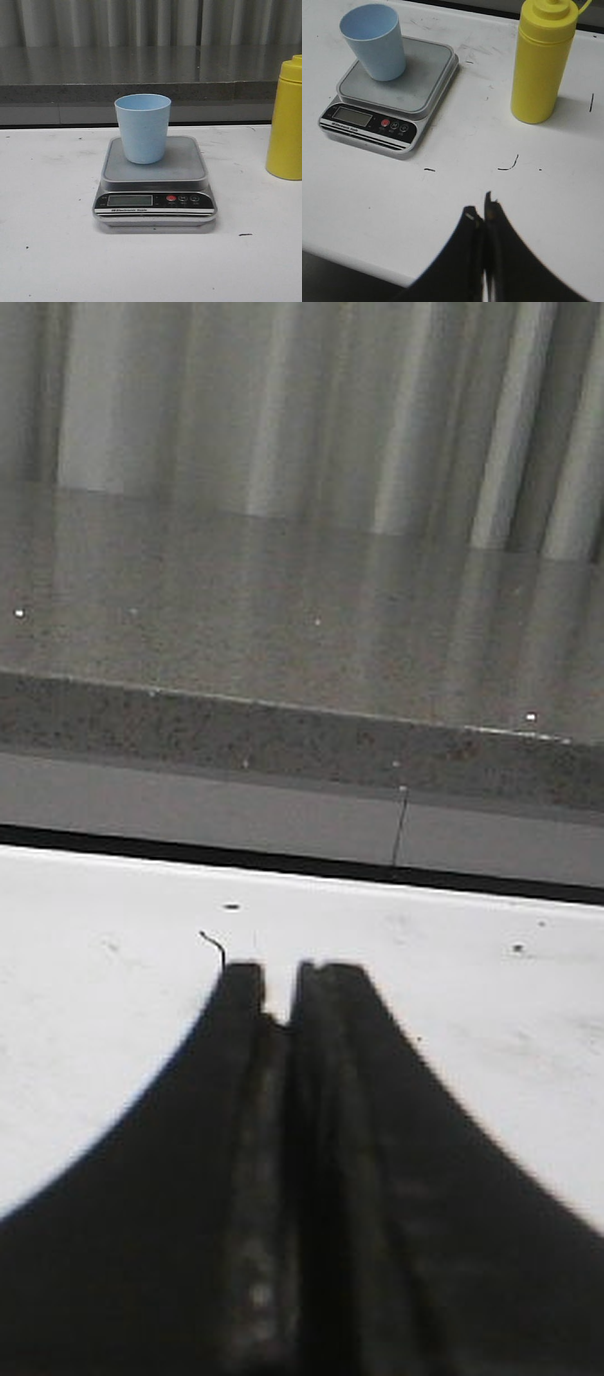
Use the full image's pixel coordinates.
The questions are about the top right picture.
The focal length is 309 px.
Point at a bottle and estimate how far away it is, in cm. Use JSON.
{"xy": [540, 62], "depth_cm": 35.2}
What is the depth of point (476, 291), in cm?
6.5
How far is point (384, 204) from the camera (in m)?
0.391
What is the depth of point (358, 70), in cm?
47.0
